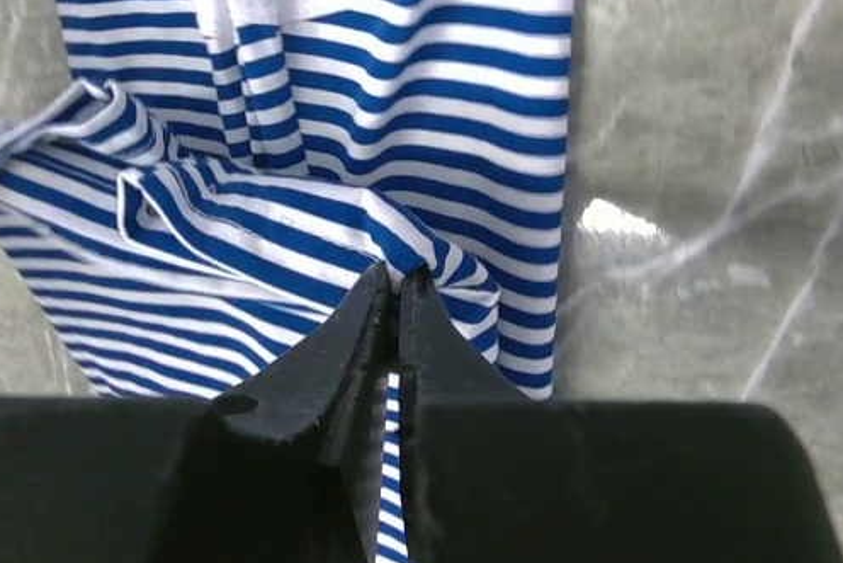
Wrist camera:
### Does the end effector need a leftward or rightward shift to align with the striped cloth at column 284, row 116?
Left.

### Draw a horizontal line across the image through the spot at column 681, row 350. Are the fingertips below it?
No.

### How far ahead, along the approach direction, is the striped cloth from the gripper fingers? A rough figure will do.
7 cm.

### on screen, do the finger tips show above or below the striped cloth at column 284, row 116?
Below.

